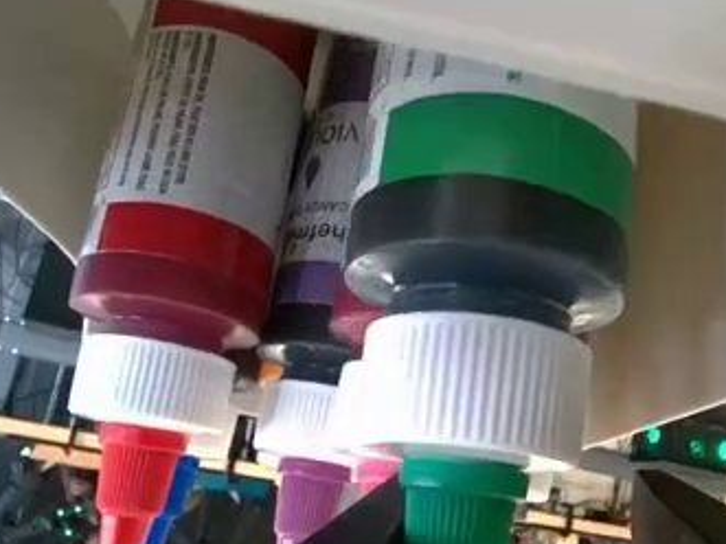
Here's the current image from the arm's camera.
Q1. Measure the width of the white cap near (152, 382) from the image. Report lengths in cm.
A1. 1.5

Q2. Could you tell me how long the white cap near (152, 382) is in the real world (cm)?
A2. 2.6

